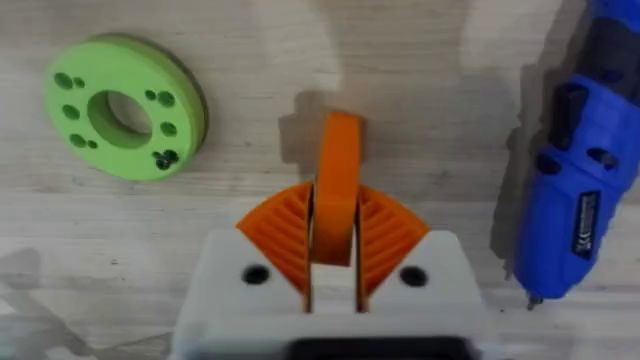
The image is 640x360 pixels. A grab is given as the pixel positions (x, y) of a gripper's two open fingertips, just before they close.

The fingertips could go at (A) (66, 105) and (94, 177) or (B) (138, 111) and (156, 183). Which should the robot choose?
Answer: B

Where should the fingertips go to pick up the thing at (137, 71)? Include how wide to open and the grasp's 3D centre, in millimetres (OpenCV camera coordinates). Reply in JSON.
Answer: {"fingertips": [[59, 31], [131, 105]], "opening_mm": 52, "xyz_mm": [-134, -62, 216]}

